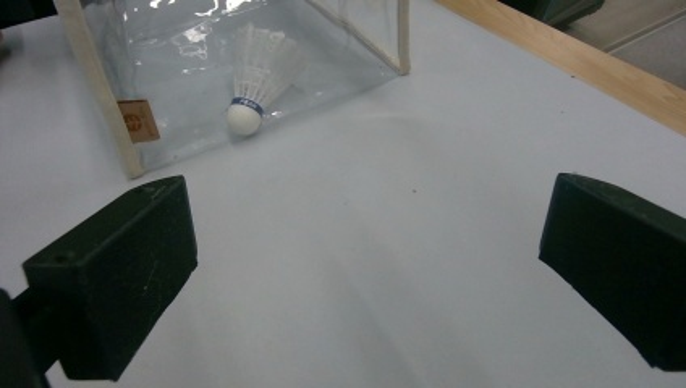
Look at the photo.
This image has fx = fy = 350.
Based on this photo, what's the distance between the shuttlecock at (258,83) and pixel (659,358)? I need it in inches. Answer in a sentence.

The shuttlecock at (258,83) and pixel (659,358) sit about 10.4 in from each other.

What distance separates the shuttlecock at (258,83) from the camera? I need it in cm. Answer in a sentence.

The shuttlecock at (258,83) sits 26.9 cm from the camera.

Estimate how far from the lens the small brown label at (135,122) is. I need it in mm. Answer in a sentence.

The small brown label at (135,122) sits 230 mm from the camera.

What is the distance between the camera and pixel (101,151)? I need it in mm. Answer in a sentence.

The camera is separated from pixel (101,151) by 272 mm.

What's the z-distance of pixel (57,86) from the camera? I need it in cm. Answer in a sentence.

The camera is separated from pixel (57,86) by 32.4 cm.

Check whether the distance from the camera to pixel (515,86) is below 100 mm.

No.

